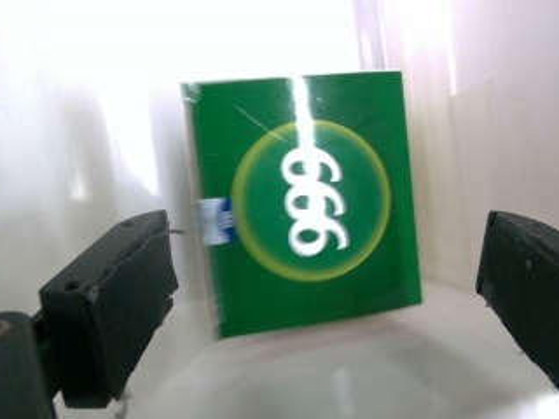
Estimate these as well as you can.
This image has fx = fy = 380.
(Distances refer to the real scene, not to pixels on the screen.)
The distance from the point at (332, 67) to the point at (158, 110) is 9.6cm.
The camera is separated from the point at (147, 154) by 19.8cm.
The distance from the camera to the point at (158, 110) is 19.7cm.
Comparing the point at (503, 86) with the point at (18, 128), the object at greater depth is the point at (503, 86).
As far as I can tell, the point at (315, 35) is 20.6cm from the camera.
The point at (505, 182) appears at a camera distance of 22.4cm.
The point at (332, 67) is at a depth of 20.8cm.
